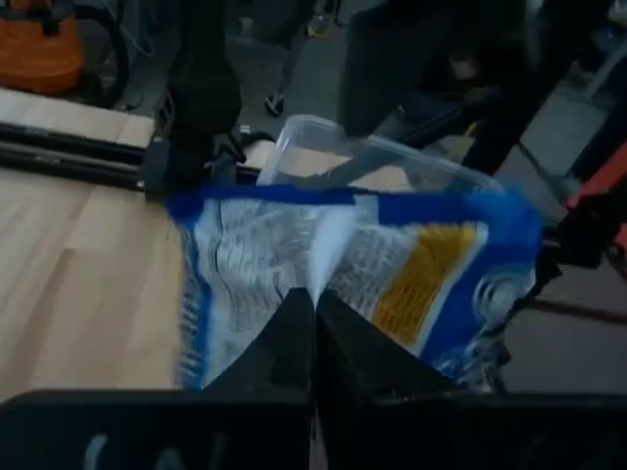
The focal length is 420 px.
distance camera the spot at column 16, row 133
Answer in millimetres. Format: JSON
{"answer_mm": 516}

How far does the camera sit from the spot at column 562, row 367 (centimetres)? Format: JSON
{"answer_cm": 178.1}

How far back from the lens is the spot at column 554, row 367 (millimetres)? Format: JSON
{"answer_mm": 1769}

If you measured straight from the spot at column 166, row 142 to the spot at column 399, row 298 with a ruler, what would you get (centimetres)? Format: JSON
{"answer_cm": 48.9}

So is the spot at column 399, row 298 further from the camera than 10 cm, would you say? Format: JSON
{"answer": true}

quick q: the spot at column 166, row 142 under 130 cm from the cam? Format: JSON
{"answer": true}

